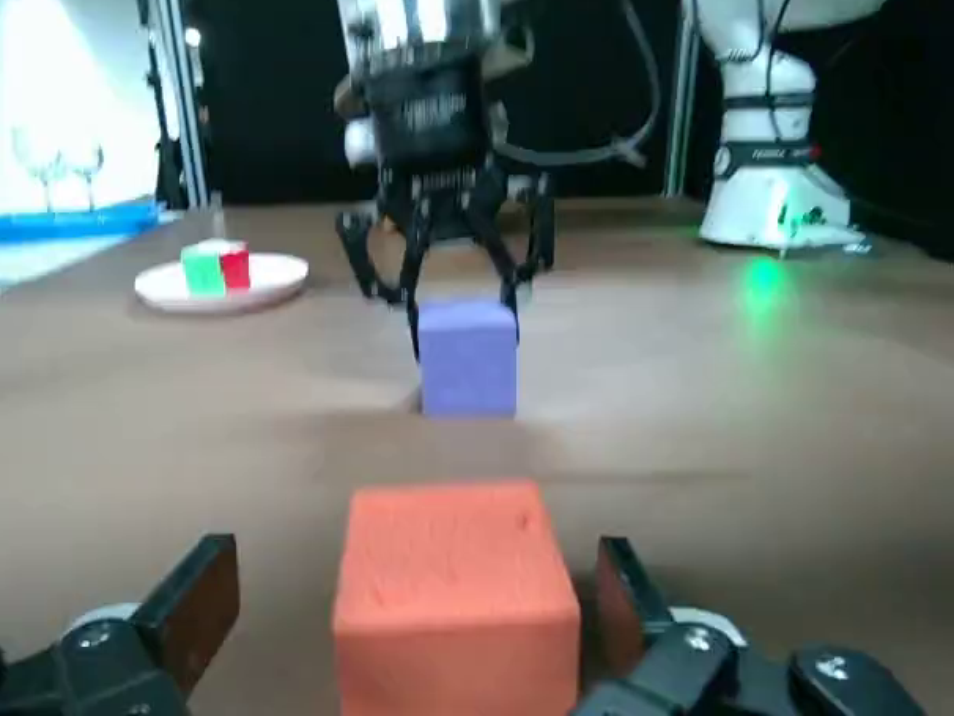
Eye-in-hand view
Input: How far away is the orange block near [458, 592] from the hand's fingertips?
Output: About 16 millimeters.
